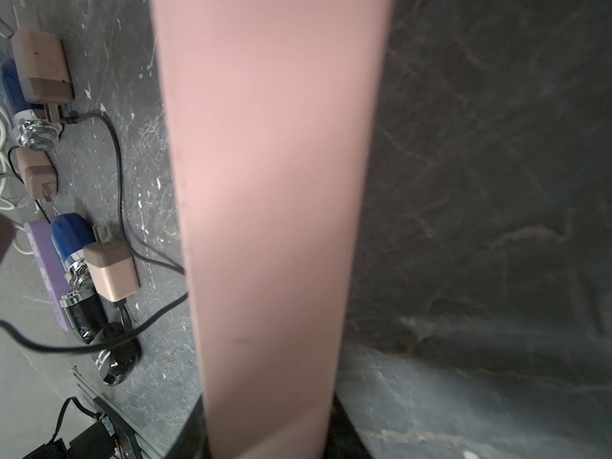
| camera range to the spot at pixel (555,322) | 3 inches |
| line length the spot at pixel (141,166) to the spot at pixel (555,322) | 8 inches |
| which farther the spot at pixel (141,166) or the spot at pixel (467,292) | The spot at pixel (141,166) |
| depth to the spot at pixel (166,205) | 7 inches |
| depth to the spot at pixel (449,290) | 4 inches |
